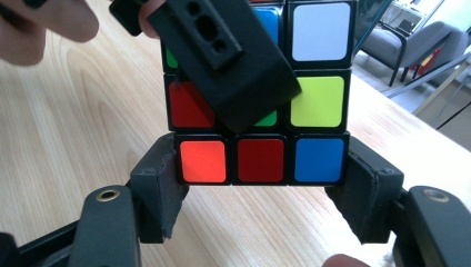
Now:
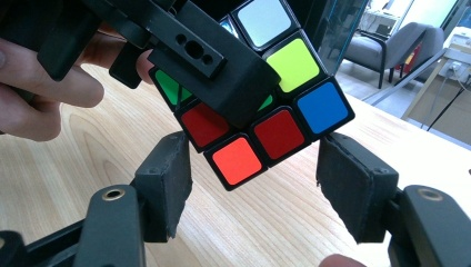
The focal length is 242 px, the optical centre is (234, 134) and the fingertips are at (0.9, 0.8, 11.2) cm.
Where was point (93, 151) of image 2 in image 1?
[90, 92]
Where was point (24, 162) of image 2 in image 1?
[14, 94]
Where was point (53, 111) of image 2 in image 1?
[37, 35]
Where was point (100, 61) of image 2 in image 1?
out of view
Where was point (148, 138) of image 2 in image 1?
[150, 88]
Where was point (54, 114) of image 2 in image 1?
[38, 38]
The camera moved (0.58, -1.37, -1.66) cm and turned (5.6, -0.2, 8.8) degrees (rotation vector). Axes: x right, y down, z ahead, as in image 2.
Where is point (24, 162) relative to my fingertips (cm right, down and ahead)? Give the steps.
Match in image 1: (14, 94)
Lens distortion: small, but the parallax is too slight for a reliable depth
Depth by eye ~ 20.2 cm
Right of the camera ~ -17.7 cm
Down from the camera ~ 2.4 cm
Offset = (right, down, depth) - fingertips = (-17.7, 2.4, 20.2) - (0.9, 0.8, 11.2) = (-18.6, 1.6, 9.0) cm
If I closed now, would that point be between the fingertips? no
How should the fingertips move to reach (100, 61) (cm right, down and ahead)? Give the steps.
Match in image 1: out of view, so can't triangulate
Depth by eye ~ 14.2 cm
Right of the camera = (x - centre x) * depth / focal length = (100 - 234) * 14.2 / 242 = -7.9 cm
Down from the camera = (y - centre y) * depth / focal length = (61 - 134) * 14.2 / 242 = -4.3 cm
Offset = (right, down, depth) - fingertips = (-7.9, -4.3, 14.2) - (0.9, 0.8, 11.2) = (-8.8, -5.1, 3.0) cm
If I closed now, would that point be between the fingertips? no
